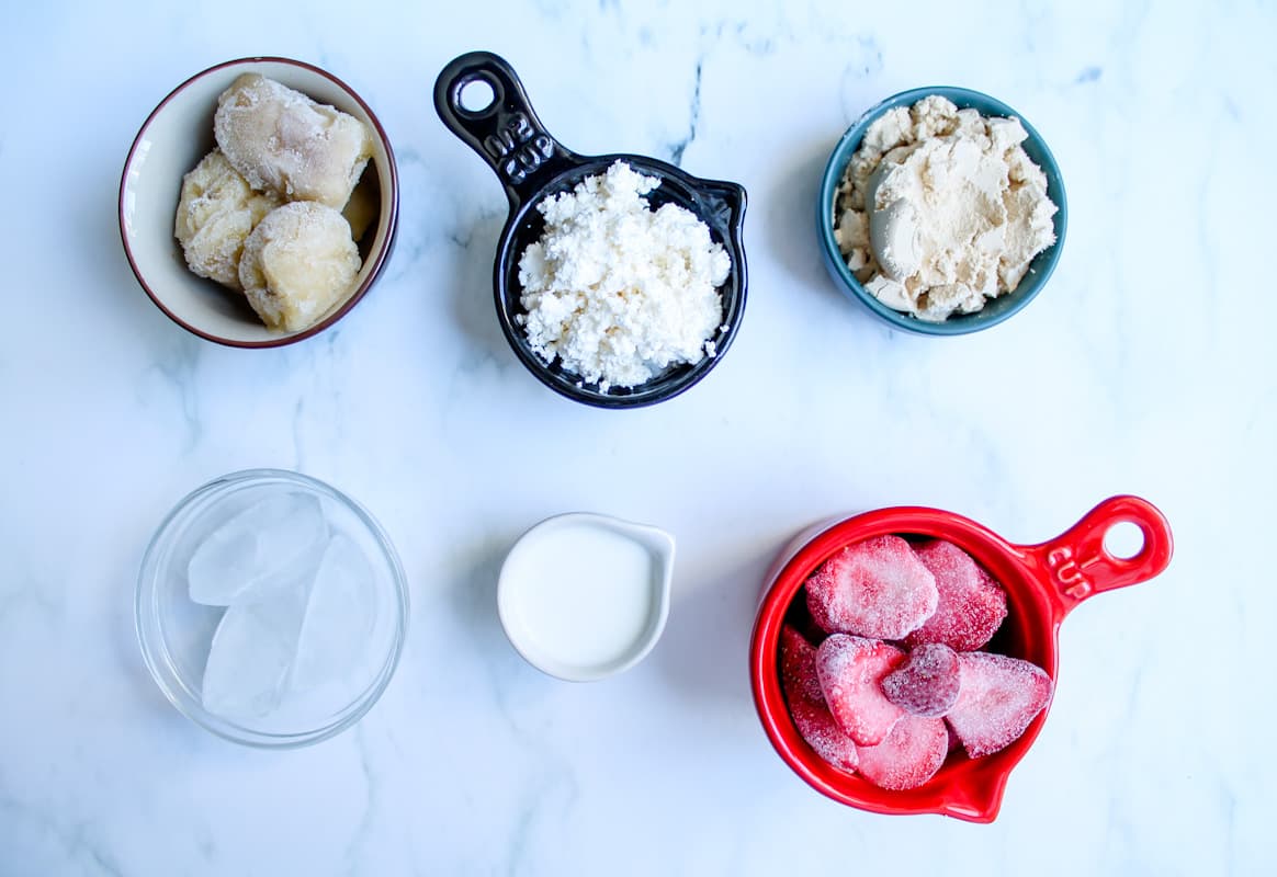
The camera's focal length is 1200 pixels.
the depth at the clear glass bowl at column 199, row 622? Approximately 436 millimeters
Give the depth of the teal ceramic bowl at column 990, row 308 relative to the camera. Approximately 401 millimeters
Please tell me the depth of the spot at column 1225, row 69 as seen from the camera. Approximately 434 millimeters
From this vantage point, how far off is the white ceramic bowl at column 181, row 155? Approximately 397 millimeters
